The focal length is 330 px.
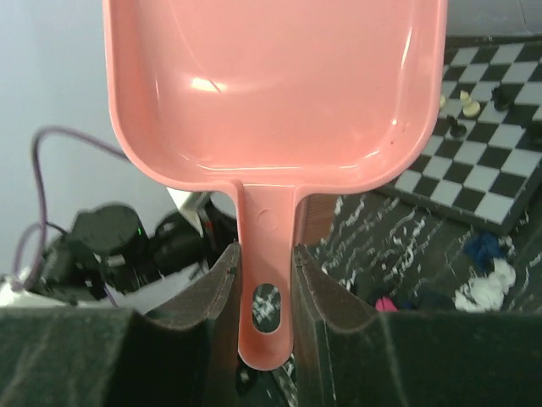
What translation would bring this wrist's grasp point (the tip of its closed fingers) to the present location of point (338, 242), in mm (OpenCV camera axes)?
(130, 49, 490)

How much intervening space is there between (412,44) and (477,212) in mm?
396

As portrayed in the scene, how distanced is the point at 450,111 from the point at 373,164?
1.660ft

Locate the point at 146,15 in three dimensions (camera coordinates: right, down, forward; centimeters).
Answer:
(-5.8, -8.8, 15.1)

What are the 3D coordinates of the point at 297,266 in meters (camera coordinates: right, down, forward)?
(0.009, 0.021, 0.115)

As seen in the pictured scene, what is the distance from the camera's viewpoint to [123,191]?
781mm

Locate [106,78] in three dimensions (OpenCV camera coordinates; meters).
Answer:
(-0.338, -0.263, 0.674)

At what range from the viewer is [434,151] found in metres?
0.547

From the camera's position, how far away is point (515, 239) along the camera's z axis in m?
0.429

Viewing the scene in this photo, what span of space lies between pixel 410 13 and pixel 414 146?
0.059 m

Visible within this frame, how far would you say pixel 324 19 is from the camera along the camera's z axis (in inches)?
5.67

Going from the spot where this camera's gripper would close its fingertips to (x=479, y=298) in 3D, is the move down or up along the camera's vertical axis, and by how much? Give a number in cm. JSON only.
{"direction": "down", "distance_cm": 9.7}

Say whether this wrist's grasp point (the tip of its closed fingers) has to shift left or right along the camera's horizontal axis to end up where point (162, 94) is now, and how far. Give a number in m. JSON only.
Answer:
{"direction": "left", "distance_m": 0.051}

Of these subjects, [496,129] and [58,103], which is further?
[58,103]

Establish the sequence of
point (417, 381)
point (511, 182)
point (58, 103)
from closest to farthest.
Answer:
point (417, 381), point (511, 182), point (58, 103)

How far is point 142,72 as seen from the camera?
6.10 inches

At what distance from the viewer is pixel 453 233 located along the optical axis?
0.489 metres

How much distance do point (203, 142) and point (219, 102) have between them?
0.068 feet

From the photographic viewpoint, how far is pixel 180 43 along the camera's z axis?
15.3 centimetres

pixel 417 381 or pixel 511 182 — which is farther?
pixel 511 182

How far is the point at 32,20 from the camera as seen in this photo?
23.36 inches

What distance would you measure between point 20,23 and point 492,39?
82.9 cm

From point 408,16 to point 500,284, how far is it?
394 mm

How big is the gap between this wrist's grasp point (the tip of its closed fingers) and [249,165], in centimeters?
4.3

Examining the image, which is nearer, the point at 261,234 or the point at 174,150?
the point at 261,234

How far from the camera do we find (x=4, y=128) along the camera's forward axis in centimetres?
64.2

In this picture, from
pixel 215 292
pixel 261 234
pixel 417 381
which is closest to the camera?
pixel 417 381
